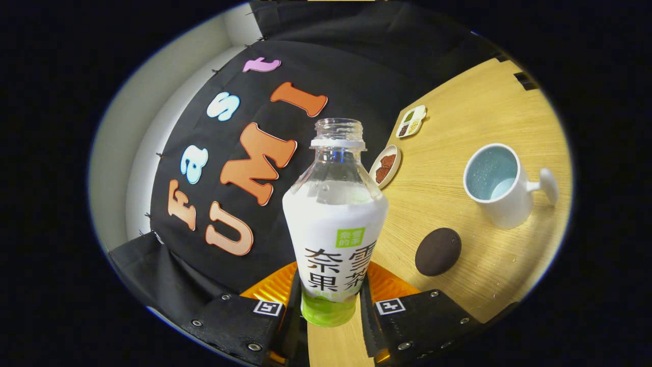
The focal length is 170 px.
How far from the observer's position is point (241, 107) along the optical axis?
0.633m

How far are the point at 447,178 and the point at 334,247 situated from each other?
32.9cm

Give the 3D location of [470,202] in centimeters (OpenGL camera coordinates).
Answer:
(23.0, -2.3, -20.4)

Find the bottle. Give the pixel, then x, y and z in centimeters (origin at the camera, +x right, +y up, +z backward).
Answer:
(333, 224), at (0.1, -1.7, -6.9)

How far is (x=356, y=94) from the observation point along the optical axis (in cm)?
68.8

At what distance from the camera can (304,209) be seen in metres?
0.072

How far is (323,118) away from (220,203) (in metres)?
0.641

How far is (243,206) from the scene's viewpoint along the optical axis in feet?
2.135

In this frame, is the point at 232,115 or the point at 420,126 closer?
the point at 420,126

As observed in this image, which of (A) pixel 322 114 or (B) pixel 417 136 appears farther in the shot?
(A) pixel 322 114

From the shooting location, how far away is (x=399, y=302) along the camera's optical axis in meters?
0.062

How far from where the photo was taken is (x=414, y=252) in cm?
25.7

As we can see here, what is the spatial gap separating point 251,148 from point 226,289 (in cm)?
87.7

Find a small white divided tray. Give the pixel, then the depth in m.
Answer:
(411, 121), 0.558 m

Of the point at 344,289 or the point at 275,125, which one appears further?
the point at 275,125

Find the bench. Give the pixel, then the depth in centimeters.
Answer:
[458, 168], 26.9 centimeters

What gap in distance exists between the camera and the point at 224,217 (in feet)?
2.107

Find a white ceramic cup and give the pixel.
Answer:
(500,184)

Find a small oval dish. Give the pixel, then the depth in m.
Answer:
(385, 165), 0.571 m

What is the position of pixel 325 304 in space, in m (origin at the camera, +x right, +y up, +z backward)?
(-0.004, -0.097, -0.097)

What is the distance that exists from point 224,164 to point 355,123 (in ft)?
2.458

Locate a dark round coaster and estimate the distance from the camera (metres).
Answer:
(438, 251), 0.206 metres

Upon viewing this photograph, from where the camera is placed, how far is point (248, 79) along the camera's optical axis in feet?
2.054
